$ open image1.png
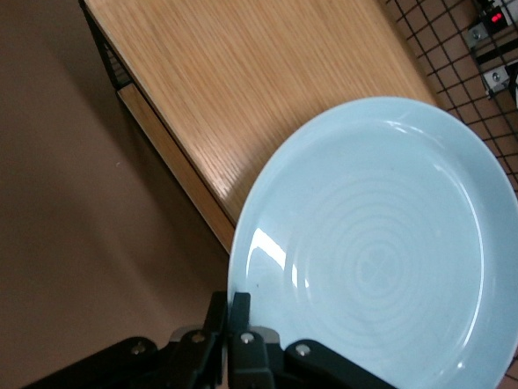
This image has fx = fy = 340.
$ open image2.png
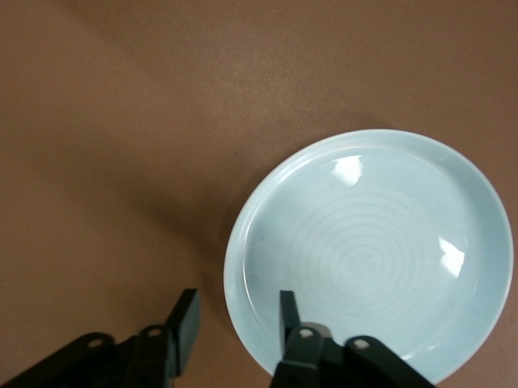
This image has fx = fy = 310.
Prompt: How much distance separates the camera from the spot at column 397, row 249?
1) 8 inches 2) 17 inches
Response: 1) 8 inches

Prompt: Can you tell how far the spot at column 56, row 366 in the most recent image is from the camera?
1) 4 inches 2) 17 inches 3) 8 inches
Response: 1) 4 inches

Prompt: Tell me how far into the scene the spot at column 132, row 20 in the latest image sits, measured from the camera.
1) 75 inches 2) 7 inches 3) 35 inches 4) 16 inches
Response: 2) 7 inches

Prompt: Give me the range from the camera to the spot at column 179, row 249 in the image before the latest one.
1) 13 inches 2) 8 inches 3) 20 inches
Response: 1) 13 inches

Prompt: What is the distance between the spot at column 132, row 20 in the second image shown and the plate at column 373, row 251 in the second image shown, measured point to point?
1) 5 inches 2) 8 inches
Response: 2) 8 inches

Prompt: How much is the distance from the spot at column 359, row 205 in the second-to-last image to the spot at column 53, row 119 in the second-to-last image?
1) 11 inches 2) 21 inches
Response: 1) 11 inches

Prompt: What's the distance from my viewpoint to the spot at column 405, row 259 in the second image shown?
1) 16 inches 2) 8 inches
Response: 2) 8 inches

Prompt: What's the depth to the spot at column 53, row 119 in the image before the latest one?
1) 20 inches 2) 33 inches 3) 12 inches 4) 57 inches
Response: 3) 12 inches

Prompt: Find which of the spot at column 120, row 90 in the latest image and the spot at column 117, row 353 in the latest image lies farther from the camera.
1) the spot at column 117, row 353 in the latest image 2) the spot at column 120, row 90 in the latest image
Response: 2) the spot at column 120, row 90 in the latest image

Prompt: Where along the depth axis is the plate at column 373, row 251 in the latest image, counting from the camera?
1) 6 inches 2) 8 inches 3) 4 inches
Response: 2) 8 inches

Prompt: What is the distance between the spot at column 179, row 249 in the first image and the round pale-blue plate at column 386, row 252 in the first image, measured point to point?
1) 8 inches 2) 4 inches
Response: 1) 8 inches

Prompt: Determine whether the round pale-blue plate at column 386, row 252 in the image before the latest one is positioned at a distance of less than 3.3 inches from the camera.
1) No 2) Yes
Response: 1) No

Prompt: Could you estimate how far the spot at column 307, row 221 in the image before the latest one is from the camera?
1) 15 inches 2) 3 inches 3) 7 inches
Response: 3) 7 inches

